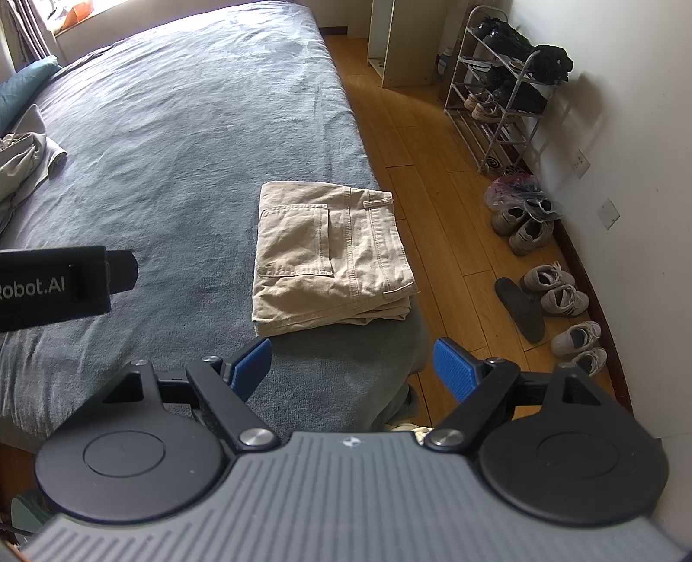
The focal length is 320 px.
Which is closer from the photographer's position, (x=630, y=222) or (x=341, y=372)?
(x=341, y=372)

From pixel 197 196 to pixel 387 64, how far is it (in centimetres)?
137.5

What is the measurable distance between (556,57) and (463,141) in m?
0.70

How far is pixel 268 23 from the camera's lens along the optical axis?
3.101ft

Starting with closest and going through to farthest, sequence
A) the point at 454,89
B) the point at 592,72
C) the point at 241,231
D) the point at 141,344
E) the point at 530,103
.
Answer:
the point at 141,344
the point at 241,231
the point at 592,72
the point at 530,103
the point at 454,89

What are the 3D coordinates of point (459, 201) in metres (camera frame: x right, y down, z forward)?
(0.415, -0.269, 1.209)

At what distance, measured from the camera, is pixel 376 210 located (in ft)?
1.64

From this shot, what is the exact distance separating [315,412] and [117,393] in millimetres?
352

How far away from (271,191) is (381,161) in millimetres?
873

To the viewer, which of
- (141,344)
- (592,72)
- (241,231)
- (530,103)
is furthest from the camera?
(530,103)

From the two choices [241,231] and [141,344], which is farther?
[241,231]

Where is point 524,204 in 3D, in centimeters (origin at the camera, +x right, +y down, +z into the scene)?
(63.3, -24.3, 107.0)

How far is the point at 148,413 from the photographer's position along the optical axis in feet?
0.20

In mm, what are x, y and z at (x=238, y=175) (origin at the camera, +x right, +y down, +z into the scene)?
(-213, -176, 557)

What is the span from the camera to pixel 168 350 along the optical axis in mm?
392

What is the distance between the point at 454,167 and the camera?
129.8 centimetres

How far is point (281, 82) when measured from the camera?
2.365 feet

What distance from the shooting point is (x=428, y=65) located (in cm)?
148.9

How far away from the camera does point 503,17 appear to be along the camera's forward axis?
97.2 centimetres

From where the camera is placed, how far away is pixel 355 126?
0.65m

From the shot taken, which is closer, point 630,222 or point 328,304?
point 328,304

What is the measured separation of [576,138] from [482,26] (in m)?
0.55

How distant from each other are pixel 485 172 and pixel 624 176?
0.63m
